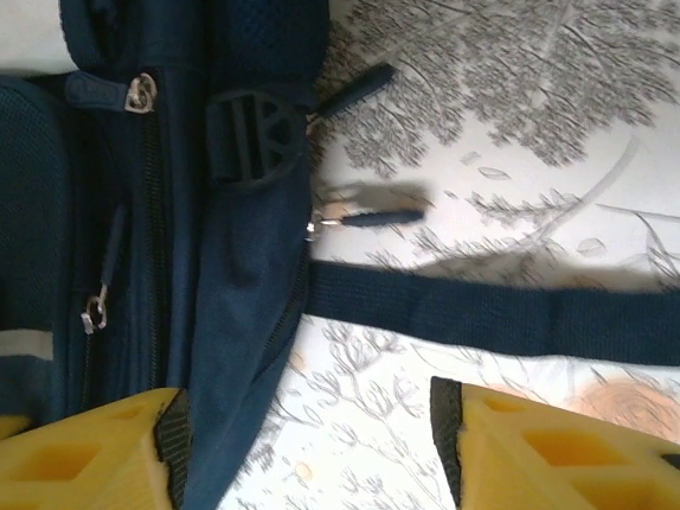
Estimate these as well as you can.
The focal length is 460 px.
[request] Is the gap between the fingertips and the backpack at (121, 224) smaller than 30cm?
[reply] Yes.
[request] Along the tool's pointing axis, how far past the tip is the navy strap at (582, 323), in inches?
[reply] 2.0in.
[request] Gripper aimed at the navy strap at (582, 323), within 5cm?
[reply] No.
